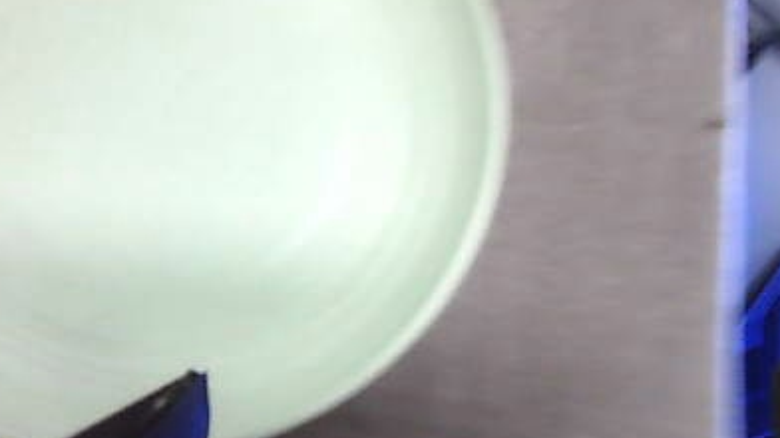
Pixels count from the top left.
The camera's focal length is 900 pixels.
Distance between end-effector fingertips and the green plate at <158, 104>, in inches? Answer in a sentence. The distance from the fingertips to the green plate at <158, 104> is 6.3 in.
